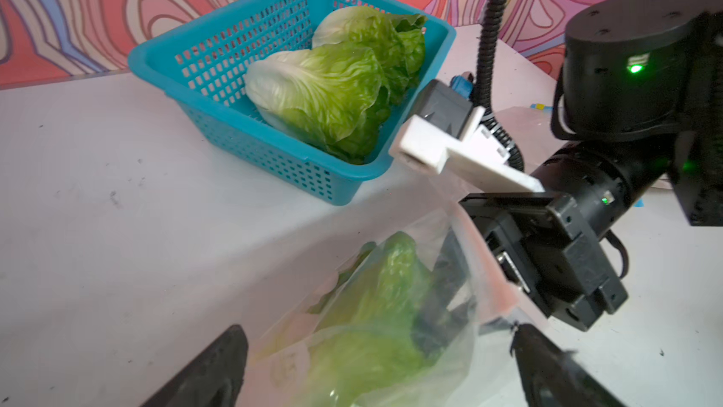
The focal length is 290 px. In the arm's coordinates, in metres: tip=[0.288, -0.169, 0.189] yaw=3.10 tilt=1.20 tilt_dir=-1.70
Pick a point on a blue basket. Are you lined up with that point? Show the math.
Blue basket: pixel (195, 61)
Where the gripper would land if lowered vertically: (331, 405)
Offset right in the picture ≈ -0.189 m
Offset up in the picture ≈ 0.278 m
Picture right, in the arm's axes = (cos(yaw), sin(yaw)) = (cos(3.10), sin(3.10)) = (-0.999, 0.042)
Picture up, in the arm's axes = (-sin(yaw), cos(yaw)) = (-0.042, -0.999)
Move = offset right · picture right + offset up · picture up = -0.189 · (-0.999, 0.042) + 0.278 · (-0.042, -0.999) = (0.177, -0.286) m
Target = tip + move = (0.288, -0.169) + (0.177, -0.286) = (0.465, -0.455) m
Length of the move = √(0.177² + (-0.286)²) = 0.336 m
Lined up (within 0.02 m)? 0.336 ≥ 0.02, so no
